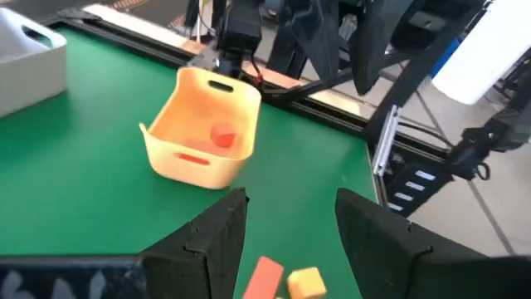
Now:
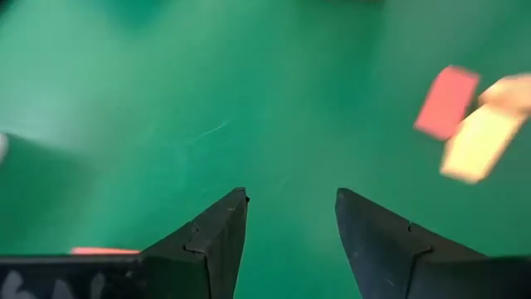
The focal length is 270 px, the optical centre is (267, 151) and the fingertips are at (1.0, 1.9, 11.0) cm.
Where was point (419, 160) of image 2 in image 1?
out of view
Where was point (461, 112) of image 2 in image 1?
[275, 290]
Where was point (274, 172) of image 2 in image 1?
out of view
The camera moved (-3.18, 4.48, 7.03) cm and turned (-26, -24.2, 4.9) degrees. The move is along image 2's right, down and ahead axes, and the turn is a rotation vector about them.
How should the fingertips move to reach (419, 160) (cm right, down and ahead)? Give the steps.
In image 1: out of view, so can't triangulate
Estimated depth ≈ 23.3 cm
Right of the camera = (x - centre x) * depth / focal length = (419 - 267) * 23.3 / 270 = 13.1 cm
Down from the camera = (y - centre y) * depth / focal length = (160 - 151) * 23.3 / 270 = 0.8 cm
From the fingertips = (right, down, depth) - fingertips = (13.1, 0.8, 23.3) - (1.0, 1.9, 11.0) = (12.1, -1.1, 12.3) cm
If I closed now, would that point be between the fingertips? no
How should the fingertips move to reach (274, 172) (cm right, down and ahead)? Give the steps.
In image 1: out of view, so can't triangulate
Estimated depth ≈ 23.7 cm
Right of the camera = (x - centre x) * depth / focal length = (274 - 267) * 23.7 / 270 = 0.6 cm
Down from the camera = (y - centre y) * depth / focal length = (172 - 151) * 23.7 / 270 = 1.8 cm
From the fingertips = (right, down, depth) - fingertips = (0.6, 1.8, 23.7) - (1.0, 1.9, 11.0) = (-0.4, -0.1, 12.7) cm
If I closed now, would that point be between the fingertips? no
